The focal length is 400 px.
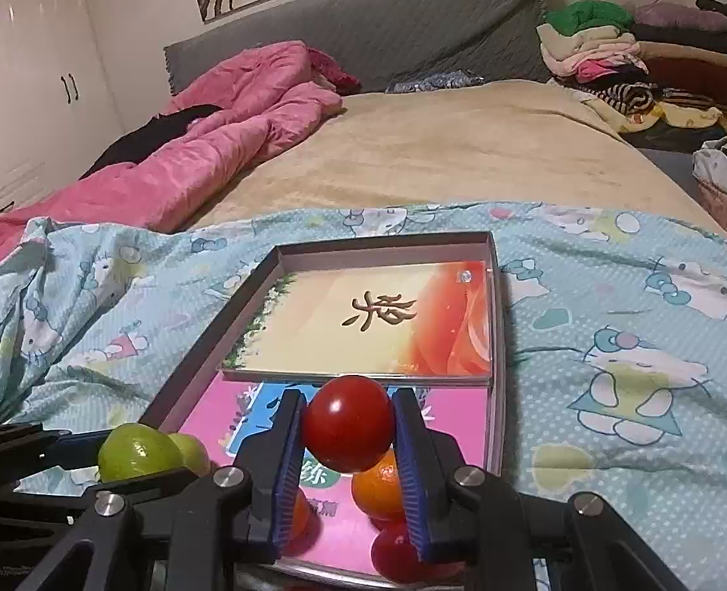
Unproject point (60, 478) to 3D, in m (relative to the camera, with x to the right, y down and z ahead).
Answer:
(-0.233, 0.142, 0.217)

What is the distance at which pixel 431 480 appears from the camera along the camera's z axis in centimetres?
7.9

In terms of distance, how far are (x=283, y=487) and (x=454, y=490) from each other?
3.6 cm

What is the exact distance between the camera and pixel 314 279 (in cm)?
38.3

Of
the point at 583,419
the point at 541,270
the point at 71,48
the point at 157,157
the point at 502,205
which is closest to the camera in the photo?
the point at 583,419

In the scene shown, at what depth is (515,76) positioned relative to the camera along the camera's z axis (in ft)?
5.226

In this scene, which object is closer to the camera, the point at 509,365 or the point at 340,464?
the point at 340,464

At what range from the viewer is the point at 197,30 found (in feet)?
6.287

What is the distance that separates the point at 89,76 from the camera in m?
2.002

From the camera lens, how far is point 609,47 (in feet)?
3.491

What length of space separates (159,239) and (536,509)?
575 millimetres

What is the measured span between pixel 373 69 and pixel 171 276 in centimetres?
171.4

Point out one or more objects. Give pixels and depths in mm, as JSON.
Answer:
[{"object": "red tomato", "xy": [347, 422], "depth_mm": 103}, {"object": "pink quilt", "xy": [200, 149], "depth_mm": 769}]

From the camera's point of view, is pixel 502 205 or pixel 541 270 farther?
pixel 502 205

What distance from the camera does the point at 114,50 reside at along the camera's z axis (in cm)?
201.7

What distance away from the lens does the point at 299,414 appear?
4.19 inches

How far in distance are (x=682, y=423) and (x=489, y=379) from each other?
0.429ft

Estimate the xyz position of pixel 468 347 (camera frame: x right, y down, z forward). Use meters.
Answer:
(0.072, 0.035, 0.264)
